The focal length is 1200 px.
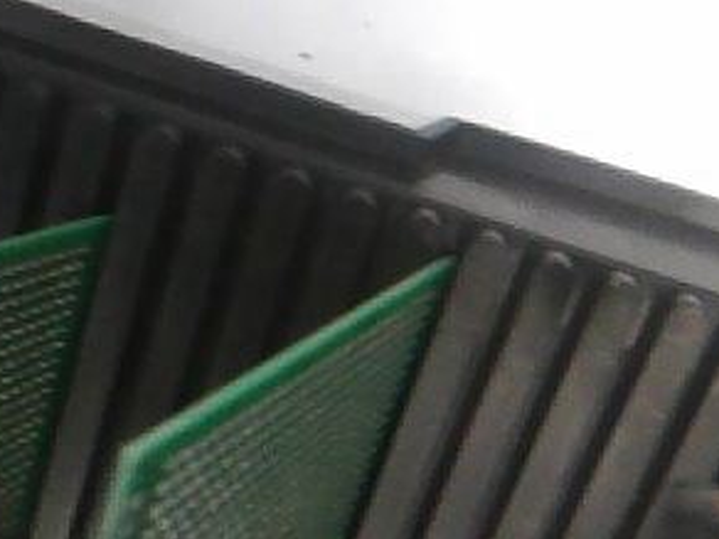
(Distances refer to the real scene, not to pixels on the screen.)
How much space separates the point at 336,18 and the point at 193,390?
0.06 metres

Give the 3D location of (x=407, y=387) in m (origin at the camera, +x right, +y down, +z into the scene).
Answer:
(0.007, 0.017, 0.173)

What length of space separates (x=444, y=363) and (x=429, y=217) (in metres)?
0.02

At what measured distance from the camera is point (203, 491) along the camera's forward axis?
114 millimetres

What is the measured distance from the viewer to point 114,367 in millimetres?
173

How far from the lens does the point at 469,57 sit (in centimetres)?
19.4

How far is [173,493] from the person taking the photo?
0.352 ft

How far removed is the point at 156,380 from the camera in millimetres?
173

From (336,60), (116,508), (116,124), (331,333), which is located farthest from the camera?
(336,60)

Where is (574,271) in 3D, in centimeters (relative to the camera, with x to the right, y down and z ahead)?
(2.9, 0.0, 16.5)

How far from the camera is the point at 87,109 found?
16.3 cm

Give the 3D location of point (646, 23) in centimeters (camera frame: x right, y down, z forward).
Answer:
(4.5, -3.8, 19.2)

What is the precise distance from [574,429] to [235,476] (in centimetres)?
6.7

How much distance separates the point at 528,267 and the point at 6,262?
0.226 feet

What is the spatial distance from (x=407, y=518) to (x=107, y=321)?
0.172ft

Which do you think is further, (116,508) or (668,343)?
(668,343)

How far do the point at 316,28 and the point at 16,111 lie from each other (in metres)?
0.05

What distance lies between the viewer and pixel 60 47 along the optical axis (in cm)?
17.1

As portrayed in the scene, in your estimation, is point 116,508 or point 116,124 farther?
point 116,124

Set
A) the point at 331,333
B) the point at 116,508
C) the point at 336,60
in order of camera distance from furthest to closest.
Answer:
the point at 336,60
the point at 331,333
the point at 116,508

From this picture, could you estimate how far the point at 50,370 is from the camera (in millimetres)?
170

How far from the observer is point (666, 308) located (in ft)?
0.54

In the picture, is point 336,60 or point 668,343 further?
point 336,60
